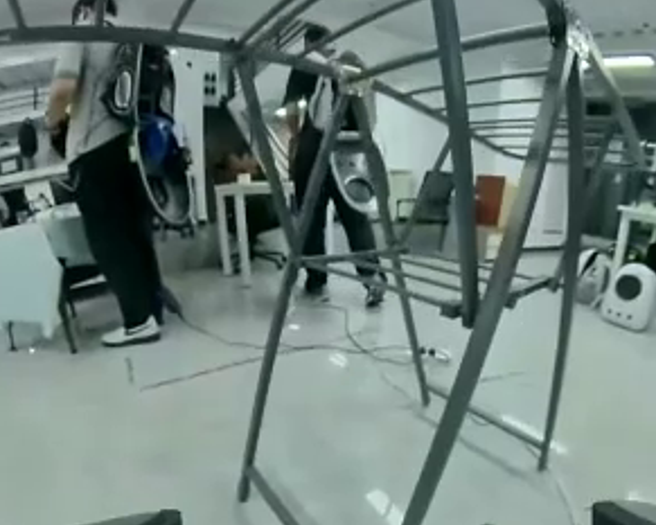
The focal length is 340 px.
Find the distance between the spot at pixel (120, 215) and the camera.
157 cm
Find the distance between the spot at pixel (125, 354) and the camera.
154 cm
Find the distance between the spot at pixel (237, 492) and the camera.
70 cm
